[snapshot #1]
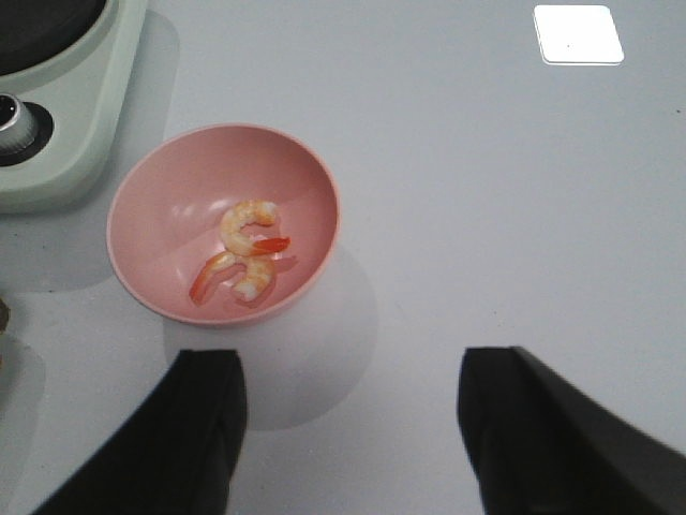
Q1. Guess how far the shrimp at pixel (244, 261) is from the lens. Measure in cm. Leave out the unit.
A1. 34.2

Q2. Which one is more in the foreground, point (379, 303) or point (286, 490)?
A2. point (286, 490)

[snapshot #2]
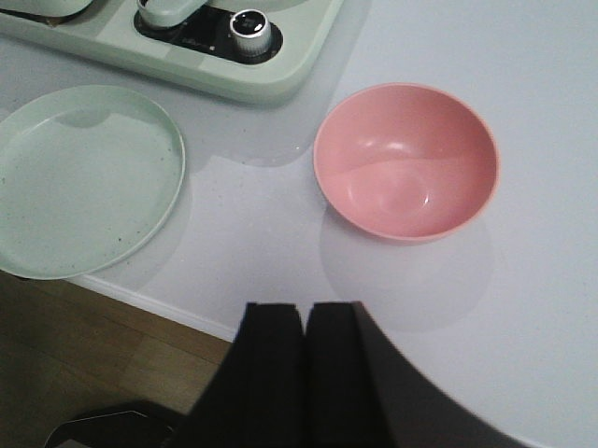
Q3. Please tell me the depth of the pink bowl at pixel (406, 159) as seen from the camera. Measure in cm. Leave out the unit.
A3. 39.0

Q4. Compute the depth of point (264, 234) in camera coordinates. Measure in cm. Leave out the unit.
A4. 38.2

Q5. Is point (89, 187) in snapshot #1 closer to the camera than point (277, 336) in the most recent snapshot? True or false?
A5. false

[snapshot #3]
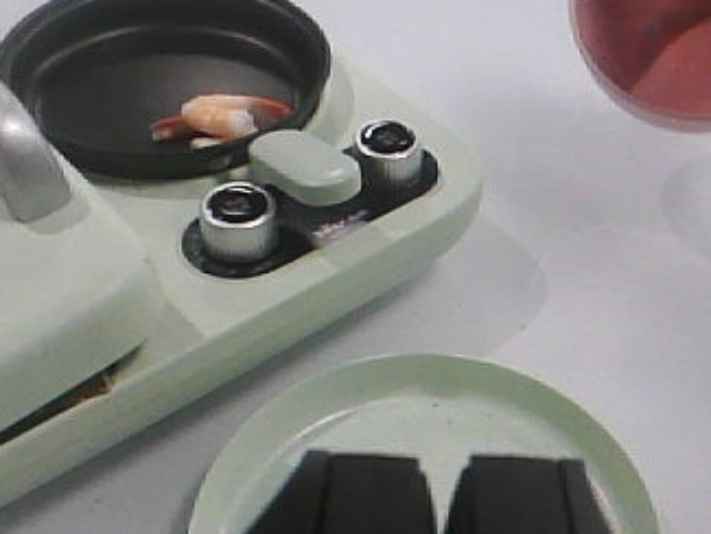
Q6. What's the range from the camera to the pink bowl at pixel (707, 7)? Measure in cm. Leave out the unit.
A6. 53.1

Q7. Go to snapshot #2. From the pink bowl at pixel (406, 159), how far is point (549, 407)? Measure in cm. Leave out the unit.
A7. 21.0

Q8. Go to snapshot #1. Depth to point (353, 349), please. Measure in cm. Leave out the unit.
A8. 33.3

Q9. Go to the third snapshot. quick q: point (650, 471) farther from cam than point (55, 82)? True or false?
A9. false

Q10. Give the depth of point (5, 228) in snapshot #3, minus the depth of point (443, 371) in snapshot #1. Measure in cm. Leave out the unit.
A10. 8.9

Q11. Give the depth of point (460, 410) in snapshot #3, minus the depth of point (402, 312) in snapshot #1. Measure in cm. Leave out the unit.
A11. 13.9

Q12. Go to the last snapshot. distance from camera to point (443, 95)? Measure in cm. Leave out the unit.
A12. 67.8

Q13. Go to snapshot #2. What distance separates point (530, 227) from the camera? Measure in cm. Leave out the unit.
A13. 37.5

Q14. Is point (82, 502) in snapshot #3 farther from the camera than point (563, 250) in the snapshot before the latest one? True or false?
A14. true

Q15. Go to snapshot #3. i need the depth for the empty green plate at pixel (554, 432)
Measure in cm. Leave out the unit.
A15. 46.7

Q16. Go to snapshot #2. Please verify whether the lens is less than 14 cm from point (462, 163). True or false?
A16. false

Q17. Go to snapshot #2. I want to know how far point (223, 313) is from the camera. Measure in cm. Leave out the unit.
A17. 35.7

